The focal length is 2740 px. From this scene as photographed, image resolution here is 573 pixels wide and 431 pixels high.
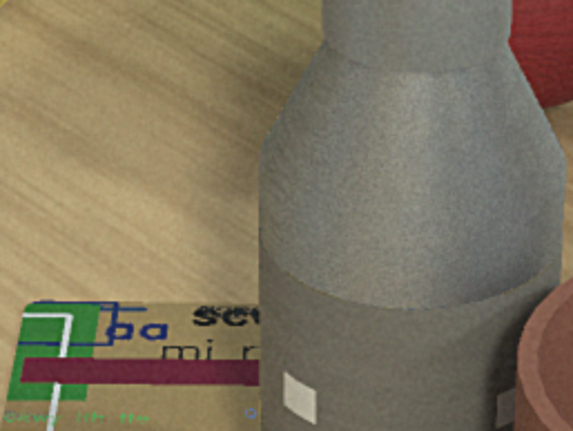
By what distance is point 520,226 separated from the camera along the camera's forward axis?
0.43 meters

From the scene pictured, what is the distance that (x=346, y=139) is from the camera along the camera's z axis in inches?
16.75

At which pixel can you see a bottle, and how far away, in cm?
(400, 282), 42.8 cm

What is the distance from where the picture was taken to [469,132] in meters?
0.42

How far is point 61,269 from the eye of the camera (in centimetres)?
57.4
